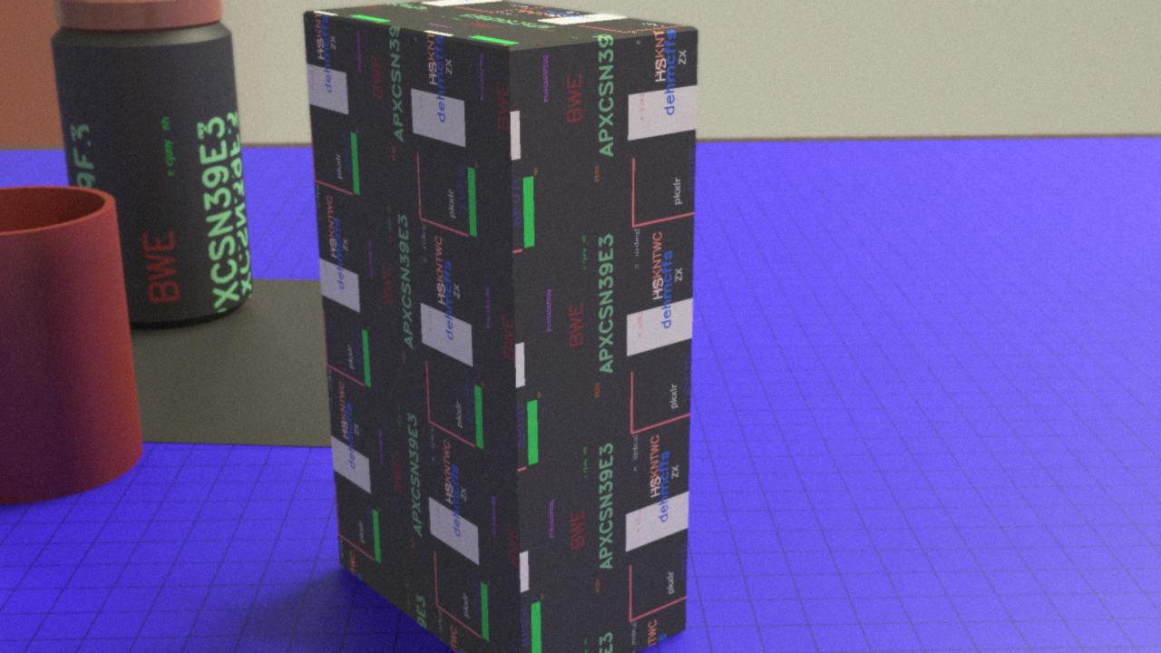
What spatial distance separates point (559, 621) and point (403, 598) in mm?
61

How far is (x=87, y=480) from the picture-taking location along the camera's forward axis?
1.599ft

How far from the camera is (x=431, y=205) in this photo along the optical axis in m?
0.35

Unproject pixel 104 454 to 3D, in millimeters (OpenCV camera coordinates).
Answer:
(-164, 44, 491)

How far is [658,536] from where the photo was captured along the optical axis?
383mm

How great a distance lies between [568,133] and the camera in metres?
0.33

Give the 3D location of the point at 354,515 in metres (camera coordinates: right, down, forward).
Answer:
(-0.067, 0.056, 0.422)

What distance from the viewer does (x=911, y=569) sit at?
43.4cm

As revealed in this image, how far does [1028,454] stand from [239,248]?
36.2 centimetres

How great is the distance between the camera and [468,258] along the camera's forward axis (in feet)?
1.13

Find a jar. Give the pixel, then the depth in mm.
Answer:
(159, 149), 618 mm

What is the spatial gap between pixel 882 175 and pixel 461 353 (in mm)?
639

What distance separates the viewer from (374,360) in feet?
1.29

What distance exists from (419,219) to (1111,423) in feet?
1.02

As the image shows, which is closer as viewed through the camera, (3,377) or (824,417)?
(3,377)

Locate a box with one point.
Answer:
(509,315)

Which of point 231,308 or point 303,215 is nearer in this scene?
point 231,308

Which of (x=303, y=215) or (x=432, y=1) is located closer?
(x=432, y=1)

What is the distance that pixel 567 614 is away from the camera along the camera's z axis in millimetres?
368
